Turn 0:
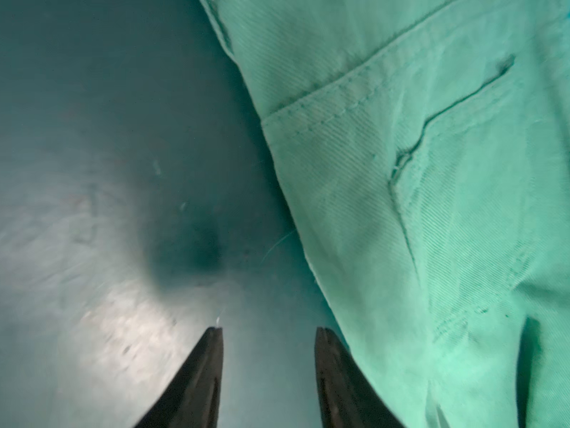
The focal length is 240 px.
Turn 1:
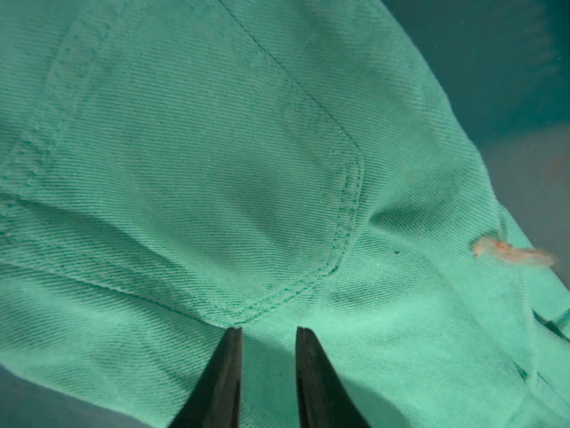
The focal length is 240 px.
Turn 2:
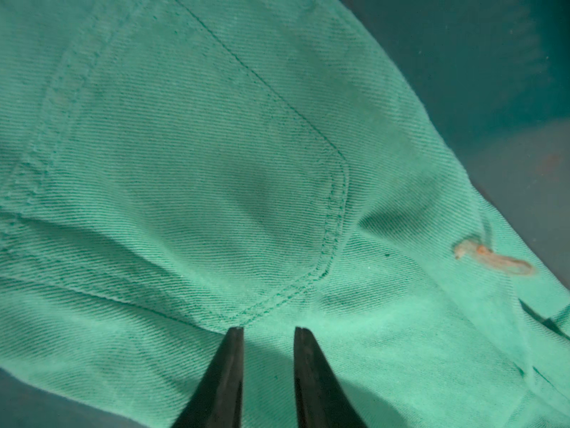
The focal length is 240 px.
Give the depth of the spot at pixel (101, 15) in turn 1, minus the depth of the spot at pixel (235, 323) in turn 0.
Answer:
-35 mm.
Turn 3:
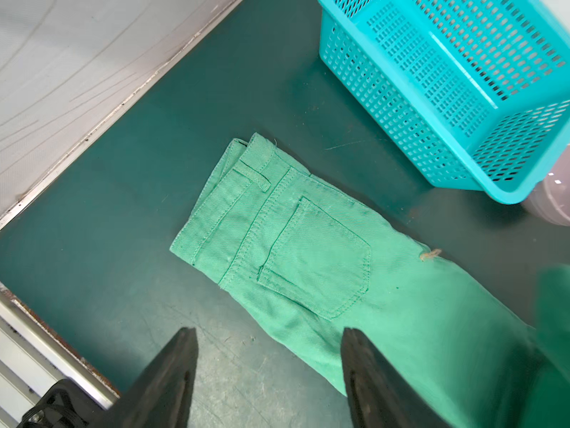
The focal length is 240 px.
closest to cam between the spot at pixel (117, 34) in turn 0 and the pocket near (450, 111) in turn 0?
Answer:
The spot at pixel (117, 34) in turn 0.
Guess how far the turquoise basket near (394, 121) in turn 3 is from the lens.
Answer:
341 mm.
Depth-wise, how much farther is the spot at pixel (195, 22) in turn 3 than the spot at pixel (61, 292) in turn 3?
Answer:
68 mm.
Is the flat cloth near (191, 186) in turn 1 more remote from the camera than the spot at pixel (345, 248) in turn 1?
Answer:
Nope.
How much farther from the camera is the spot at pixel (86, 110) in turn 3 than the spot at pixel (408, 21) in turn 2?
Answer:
166 mm.
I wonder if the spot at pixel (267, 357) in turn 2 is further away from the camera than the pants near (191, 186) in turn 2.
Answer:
Yep.
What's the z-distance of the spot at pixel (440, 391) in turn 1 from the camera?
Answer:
173 mm.
